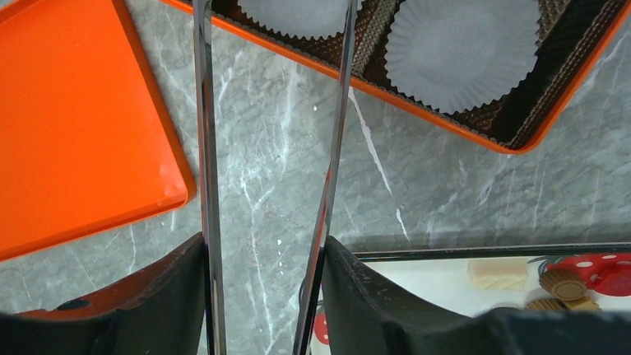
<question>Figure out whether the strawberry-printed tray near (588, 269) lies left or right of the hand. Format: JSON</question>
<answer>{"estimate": "right"}</answer>
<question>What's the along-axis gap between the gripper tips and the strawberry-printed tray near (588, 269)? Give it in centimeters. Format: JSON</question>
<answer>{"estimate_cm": 4.1}</answer>
